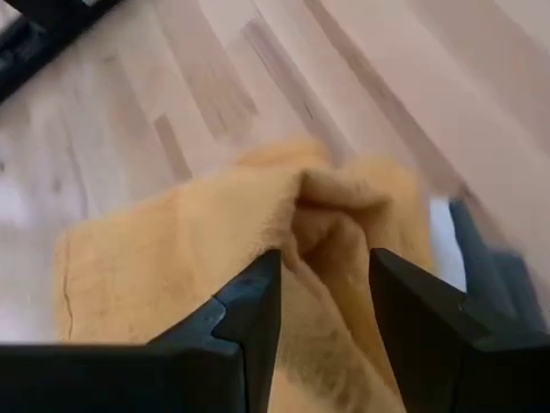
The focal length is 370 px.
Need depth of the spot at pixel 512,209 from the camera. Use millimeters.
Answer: 207 mm
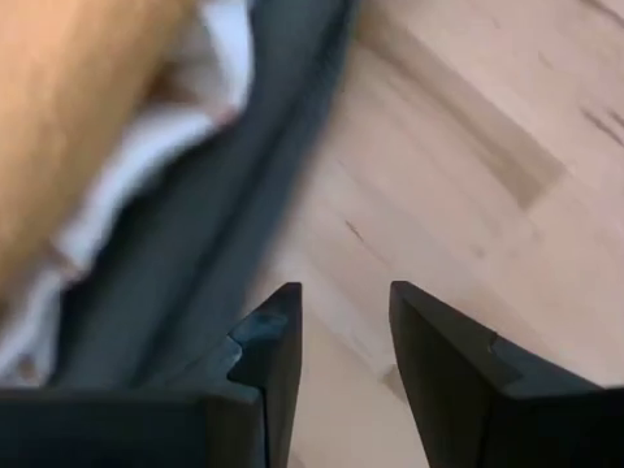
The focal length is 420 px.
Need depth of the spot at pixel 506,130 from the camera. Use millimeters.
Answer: 132 mm
